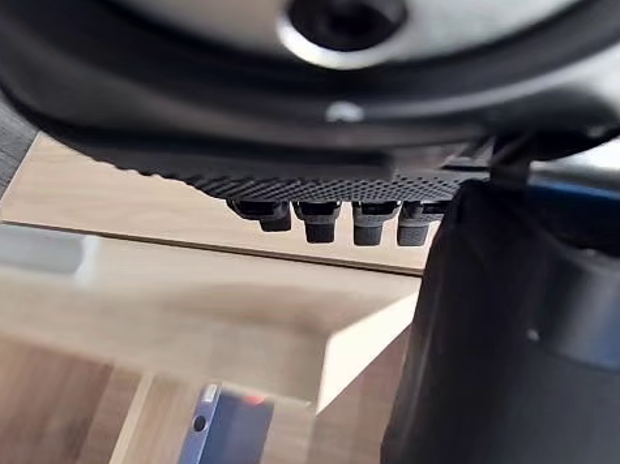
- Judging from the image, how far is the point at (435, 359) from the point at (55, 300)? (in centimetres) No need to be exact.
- approx. 17 centimetres
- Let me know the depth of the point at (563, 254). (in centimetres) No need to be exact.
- approx. 4 centimetres
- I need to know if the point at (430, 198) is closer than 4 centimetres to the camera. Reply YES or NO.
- NO
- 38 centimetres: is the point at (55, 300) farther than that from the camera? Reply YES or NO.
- NO
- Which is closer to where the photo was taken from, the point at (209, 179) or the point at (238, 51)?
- the point at (238, 51)
